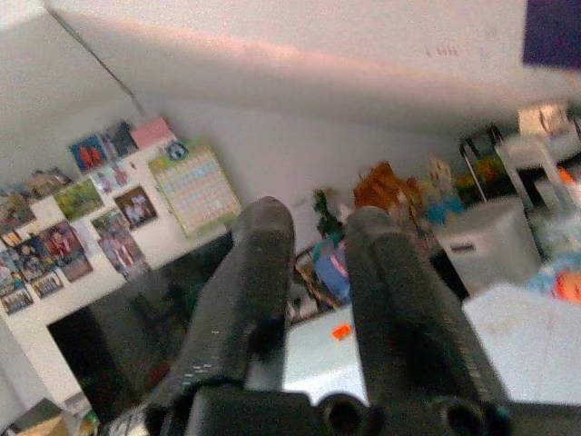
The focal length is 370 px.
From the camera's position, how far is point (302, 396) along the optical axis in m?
0.063

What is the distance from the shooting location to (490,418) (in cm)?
6.3

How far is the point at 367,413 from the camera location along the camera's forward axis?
6.1cm

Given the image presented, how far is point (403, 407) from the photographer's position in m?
0.061

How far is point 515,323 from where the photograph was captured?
0.603 m

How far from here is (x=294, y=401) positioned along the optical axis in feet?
0.205

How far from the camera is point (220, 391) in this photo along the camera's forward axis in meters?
0.065

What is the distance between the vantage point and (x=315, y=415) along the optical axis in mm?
61

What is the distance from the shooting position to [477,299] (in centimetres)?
73.2

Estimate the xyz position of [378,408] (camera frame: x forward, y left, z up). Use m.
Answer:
(0.061, -0.015, -0.032)
